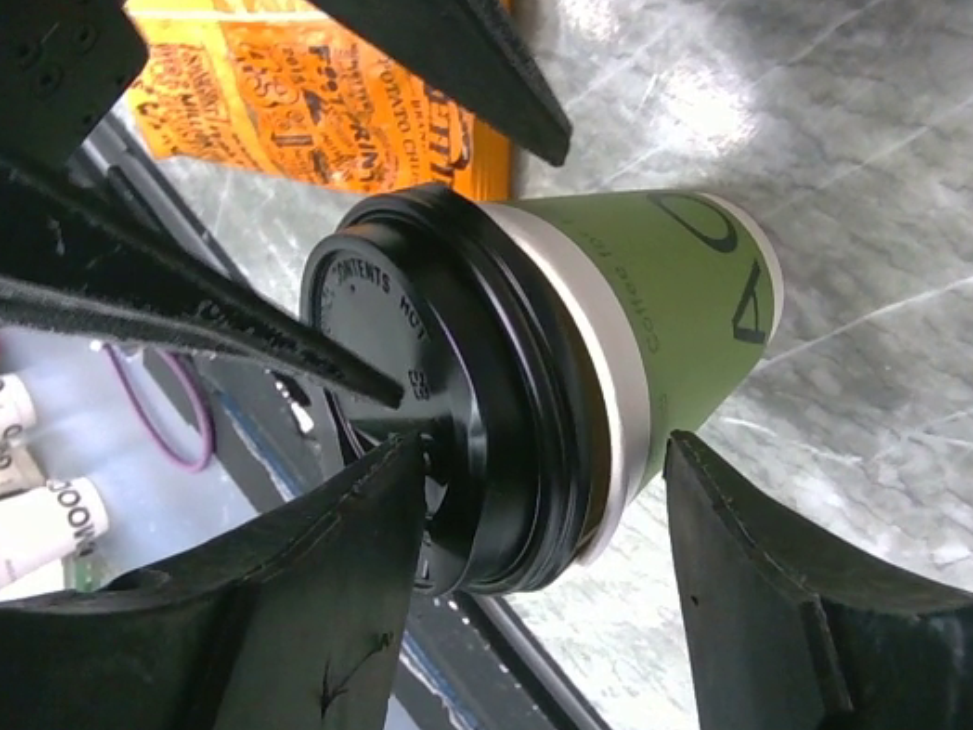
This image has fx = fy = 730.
> How far apart are the fingertips and the orange chip bag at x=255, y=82 in centimeters? Round it.
23
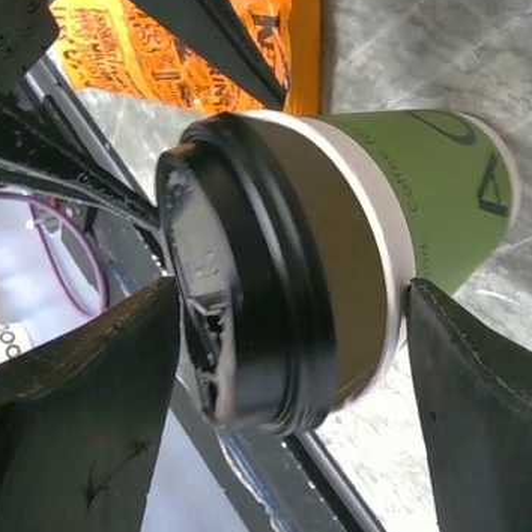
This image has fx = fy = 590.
> How far apart are the fingertips and the lid in centimeters? Round it.
2
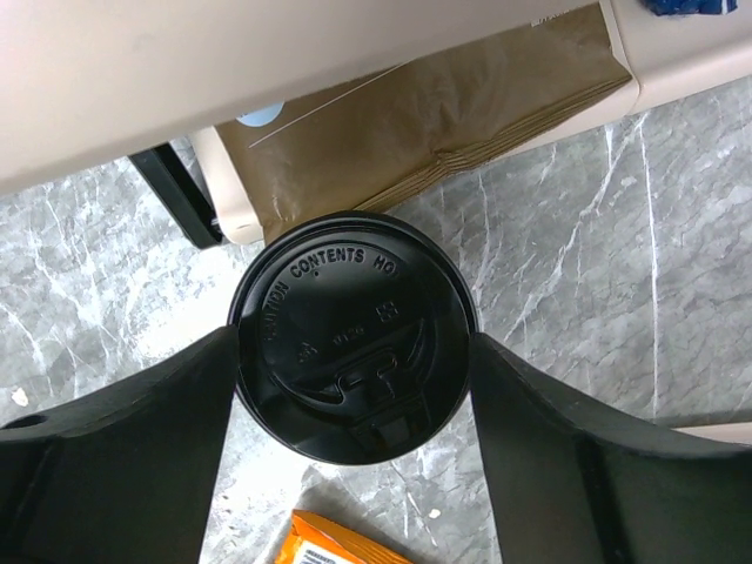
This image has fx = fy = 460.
> How far apart are the fingertips and the black lid in centimeters? Round it.
1
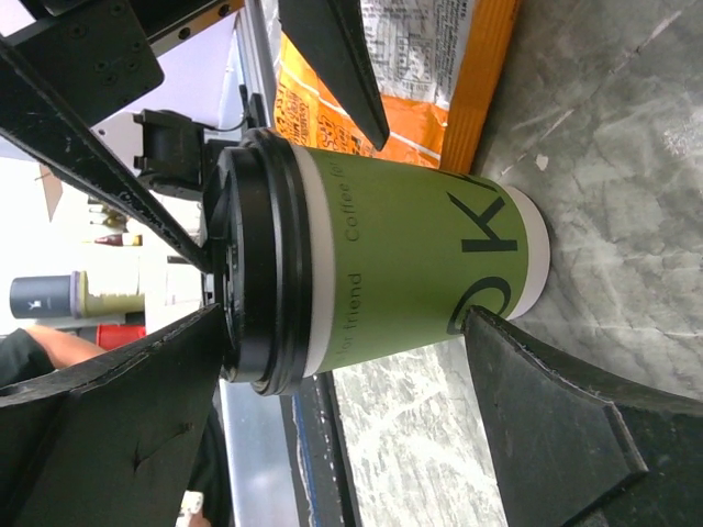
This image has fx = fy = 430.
> How far apart are the fingertips and the cup at x=363, y=258 in centimeters? Round it.
3
